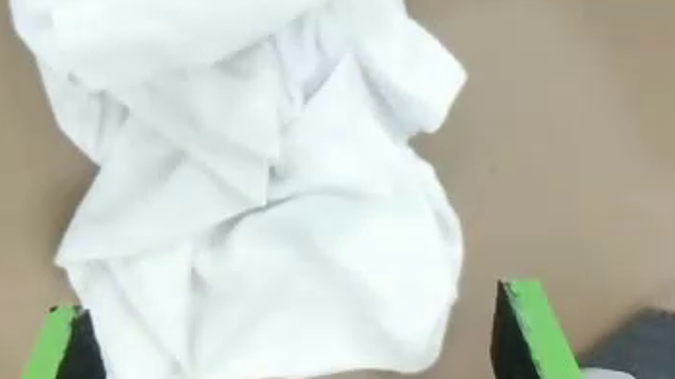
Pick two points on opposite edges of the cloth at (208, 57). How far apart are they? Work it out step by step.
True size ≈ 19.7 cm
Edge pixels: (47, 87), (414, 21)
Size in pixels = √((414 − 47)² + (87 − 21)²) = 373 px
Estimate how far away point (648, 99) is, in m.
0.445
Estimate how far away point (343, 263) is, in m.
0.380
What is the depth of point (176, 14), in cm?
30.6
